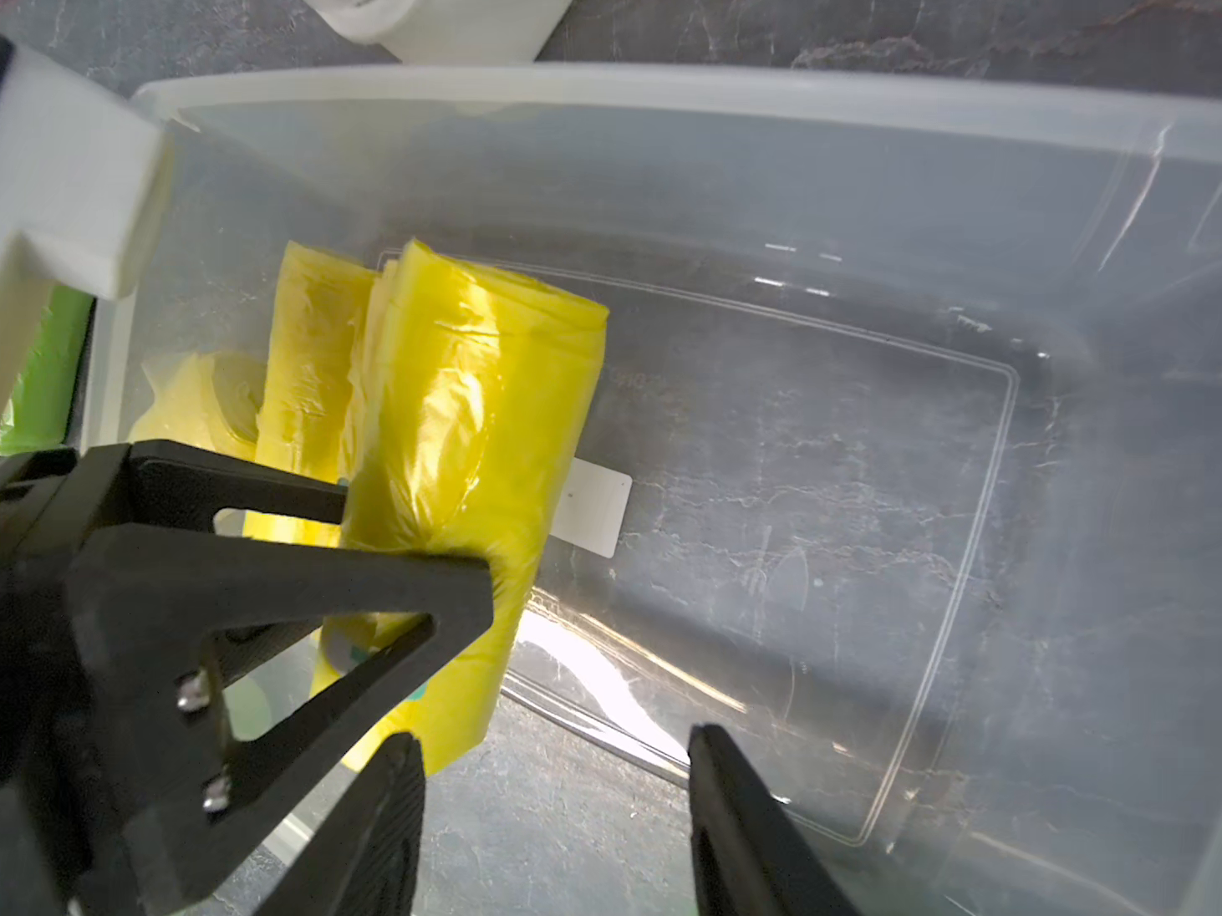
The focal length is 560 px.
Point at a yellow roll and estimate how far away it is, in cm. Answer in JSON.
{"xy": [481, 363], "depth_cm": 12.8}
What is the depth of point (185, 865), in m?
0.101
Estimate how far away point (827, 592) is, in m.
0.185
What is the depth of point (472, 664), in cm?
15.4
